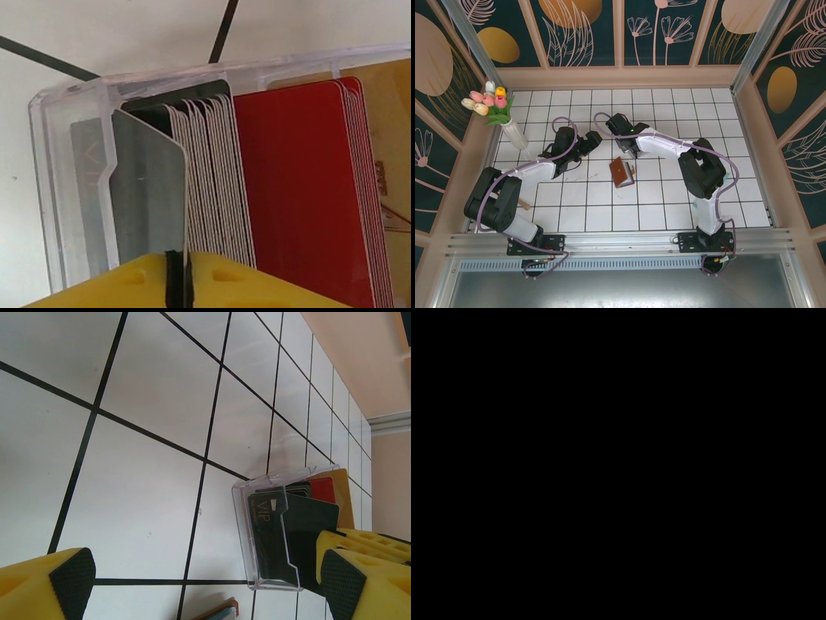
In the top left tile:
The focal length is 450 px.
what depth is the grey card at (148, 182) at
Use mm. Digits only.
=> 112
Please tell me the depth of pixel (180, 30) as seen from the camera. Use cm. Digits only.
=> 17.1
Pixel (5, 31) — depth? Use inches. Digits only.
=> 5.8
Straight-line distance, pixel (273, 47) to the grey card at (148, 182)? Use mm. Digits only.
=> 101
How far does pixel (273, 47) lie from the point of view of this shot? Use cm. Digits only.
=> 18.7
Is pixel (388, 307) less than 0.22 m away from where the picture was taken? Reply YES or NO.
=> YES
